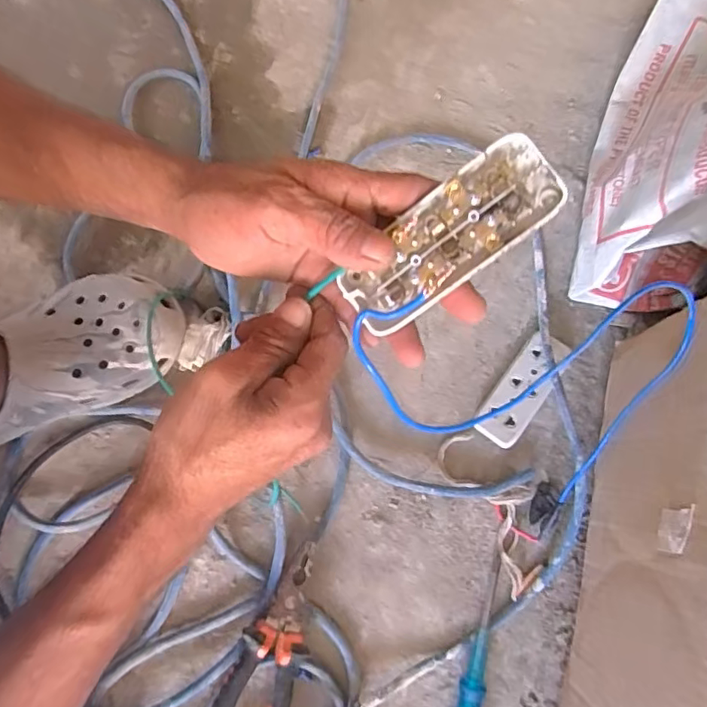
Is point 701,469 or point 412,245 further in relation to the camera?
point 701,469

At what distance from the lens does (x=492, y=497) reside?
491mm

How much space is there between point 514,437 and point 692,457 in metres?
0.17

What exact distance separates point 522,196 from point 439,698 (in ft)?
1.39

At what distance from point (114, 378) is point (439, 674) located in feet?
1.21

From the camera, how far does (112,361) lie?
1.577 feet

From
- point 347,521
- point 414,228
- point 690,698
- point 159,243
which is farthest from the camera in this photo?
point 159,243

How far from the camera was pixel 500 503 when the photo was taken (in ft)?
1.60

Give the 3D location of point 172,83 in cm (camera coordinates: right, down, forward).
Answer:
(-19.4, -29.1, 58.0)

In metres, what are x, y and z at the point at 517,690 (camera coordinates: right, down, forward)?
(0.136, 0.274, 0.476)

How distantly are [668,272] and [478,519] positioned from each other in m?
0.28

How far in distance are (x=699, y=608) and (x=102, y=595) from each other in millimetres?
299

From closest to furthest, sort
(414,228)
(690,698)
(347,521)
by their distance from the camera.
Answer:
(414,228)
(690,698)
(347,521)

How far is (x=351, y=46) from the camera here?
0.57 meters

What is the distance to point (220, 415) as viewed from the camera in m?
0.26

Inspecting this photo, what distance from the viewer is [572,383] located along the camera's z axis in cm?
51.4

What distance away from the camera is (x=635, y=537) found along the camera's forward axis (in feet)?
1.24

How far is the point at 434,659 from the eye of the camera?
47.6 cm

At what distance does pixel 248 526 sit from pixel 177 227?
0.32 m

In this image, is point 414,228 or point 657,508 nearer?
point 414,228

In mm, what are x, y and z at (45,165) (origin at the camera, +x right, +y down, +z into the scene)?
(-154, -96, 277)

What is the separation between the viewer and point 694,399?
34.5 cm

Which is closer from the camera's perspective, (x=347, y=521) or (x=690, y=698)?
(x=690, y=698)
